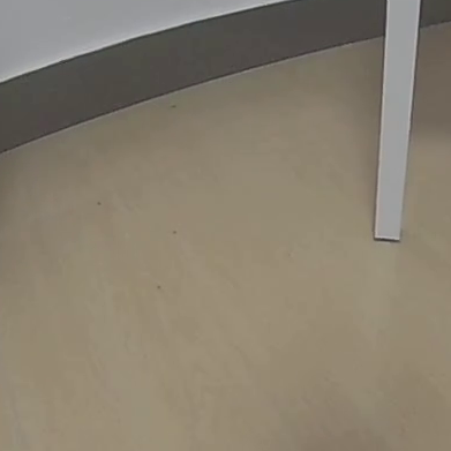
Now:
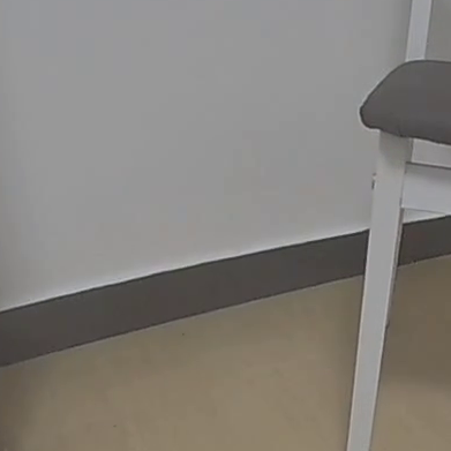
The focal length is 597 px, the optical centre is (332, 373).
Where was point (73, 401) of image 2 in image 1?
[50, 188]
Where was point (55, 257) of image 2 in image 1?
[16, 29]
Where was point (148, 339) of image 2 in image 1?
[133, 117]
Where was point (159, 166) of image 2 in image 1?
out of view
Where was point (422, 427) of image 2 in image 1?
out of view
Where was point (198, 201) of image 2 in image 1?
out of view
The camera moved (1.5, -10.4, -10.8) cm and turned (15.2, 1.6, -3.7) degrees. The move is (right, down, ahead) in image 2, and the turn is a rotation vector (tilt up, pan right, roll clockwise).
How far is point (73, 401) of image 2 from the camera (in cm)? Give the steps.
Match in image 1: (50, 188)
Lens distortion: too large to triangulate
Depth by eye ≈ 79.2 cm
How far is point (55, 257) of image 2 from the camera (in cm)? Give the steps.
Match in image 1: (16, 29)
Lens distortion: too large to triangulate
Depth by eye ≈ 80.7 cm
